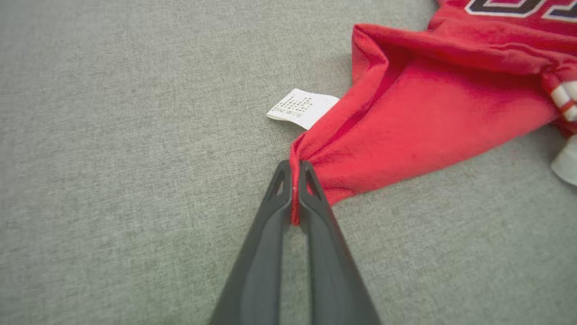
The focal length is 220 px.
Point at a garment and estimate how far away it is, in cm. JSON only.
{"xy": [457, 82], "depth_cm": 12.8}
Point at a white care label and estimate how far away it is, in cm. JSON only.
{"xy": [303, 106], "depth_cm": 12.3}
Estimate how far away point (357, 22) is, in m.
0.170
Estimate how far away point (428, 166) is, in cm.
11.1
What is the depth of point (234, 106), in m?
0.129
